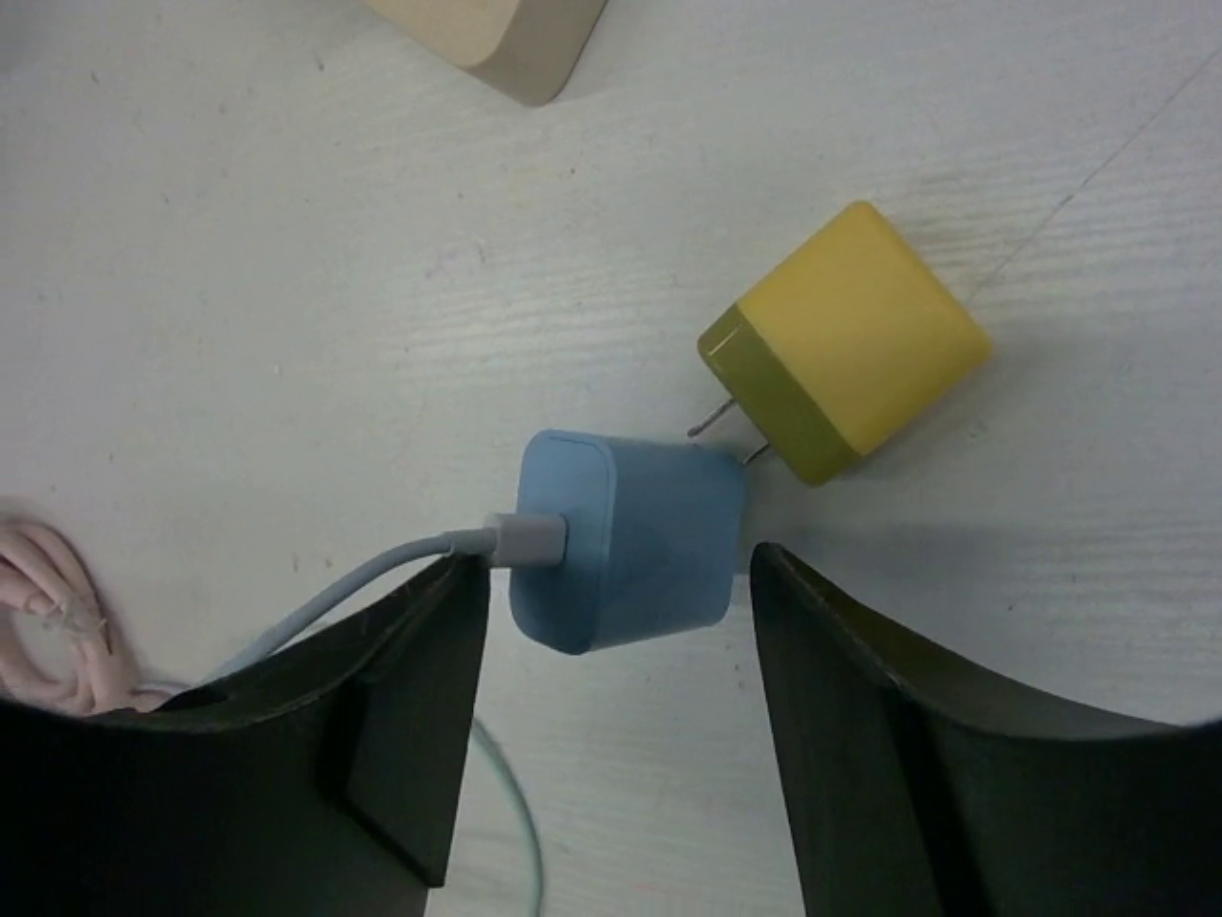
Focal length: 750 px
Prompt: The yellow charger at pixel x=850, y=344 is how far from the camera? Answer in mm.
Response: 144 millimetres

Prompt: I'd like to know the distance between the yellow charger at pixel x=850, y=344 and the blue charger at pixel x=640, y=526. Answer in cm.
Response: 5.4 centimetres

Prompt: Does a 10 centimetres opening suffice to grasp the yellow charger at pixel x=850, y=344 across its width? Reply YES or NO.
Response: YES

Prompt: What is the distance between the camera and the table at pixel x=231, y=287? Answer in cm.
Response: 24.9 centimetres

